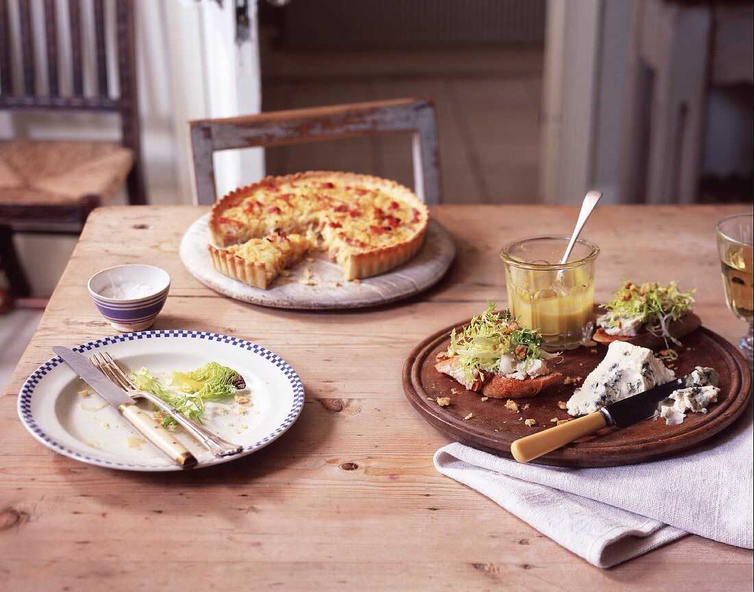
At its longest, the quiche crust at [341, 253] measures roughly 0.25m.
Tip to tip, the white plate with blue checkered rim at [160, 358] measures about 0.26m.
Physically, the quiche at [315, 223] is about 0.26m in length.
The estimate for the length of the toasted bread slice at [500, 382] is 0.11m.
